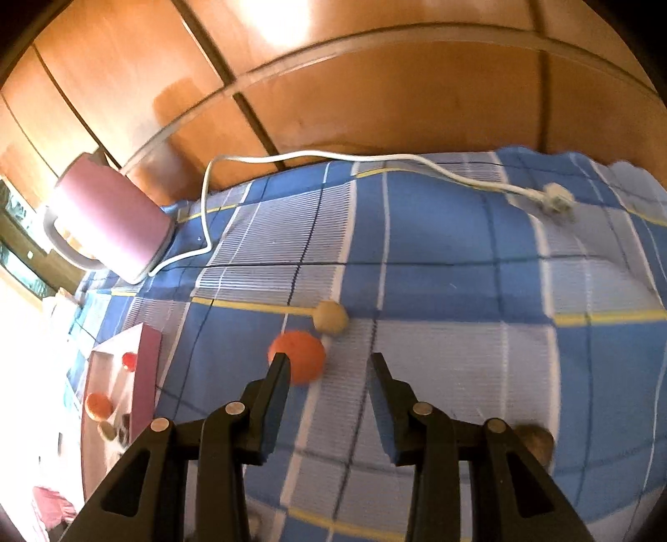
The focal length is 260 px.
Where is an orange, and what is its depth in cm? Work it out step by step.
Position in the image: (307, 354)
Endpoints: (277, 336), (320, 375)
Apparent size = √((320 - 277)² + (375 - 336)²) = 58 px
Actual size ≈ 3.9 cm
Distance = focal length × actual size / apparent size = 260 × 3.9 / 58 = 17.5 cm
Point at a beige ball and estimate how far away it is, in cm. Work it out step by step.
Position in the image: (329, 315)
Endpoints: (312, 313), (348, 321)
Apparent size = √((348 - 312)² + (321 - 313)²) = 37 px
Actual size ≈ 2.7 cm
Distance = focal length × actual size / apparent size = 260 × 2.7 / 37 = 19.0 cm
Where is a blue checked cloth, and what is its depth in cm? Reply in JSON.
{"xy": [505, 309], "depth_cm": 15.2}
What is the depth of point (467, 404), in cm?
13.3
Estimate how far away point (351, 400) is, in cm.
16.2
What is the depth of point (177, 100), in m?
0.26
